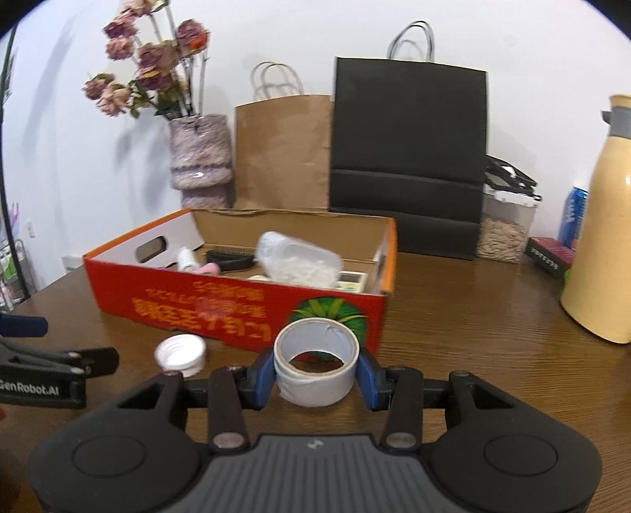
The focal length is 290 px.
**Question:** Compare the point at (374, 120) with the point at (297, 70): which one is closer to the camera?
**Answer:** the point at (374, 120)

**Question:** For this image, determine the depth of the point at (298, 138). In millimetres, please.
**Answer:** about 480 mm

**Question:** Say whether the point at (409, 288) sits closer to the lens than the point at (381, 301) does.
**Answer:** no

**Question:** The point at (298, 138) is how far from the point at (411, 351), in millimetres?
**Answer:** about 415 mm

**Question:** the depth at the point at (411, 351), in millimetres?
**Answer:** about 244 mm

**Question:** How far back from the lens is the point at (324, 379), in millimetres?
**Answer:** about 119 mm

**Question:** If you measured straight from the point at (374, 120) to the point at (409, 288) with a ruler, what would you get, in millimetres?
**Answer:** about 266 mm

